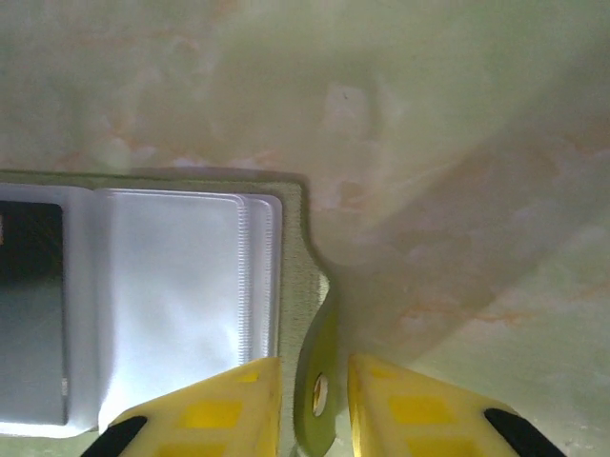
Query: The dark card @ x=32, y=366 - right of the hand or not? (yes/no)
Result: no
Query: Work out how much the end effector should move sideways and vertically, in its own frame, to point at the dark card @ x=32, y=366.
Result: 10.9 cm to the left; 3.6 cm down
